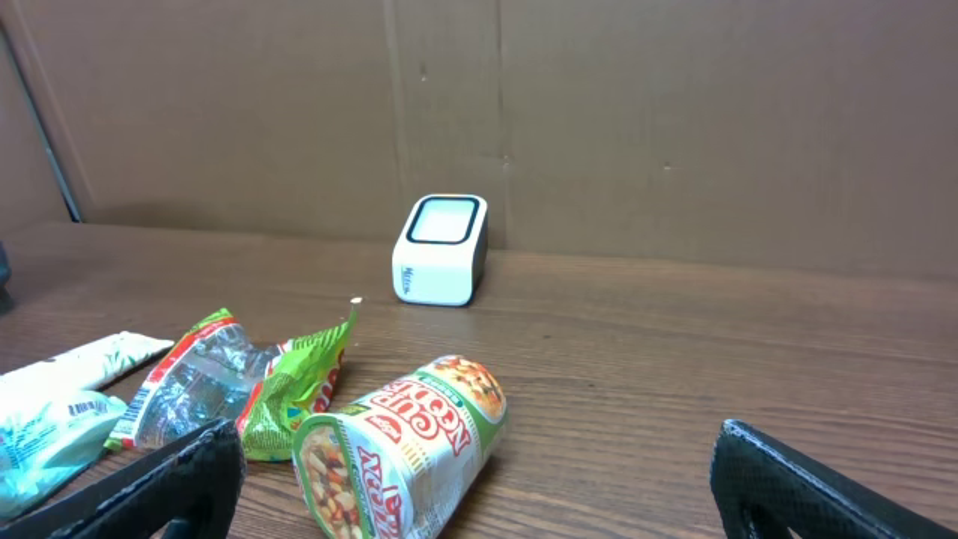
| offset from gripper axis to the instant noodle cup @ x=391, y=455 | left: 40 mm, down: 106 mm |
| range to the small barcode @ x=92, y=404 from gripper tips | 382 mm |
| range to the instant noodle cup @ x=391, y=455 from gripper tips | 152 mm |
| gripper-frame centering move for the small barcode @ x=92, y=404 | left: 279 mm, down: 165 mm |
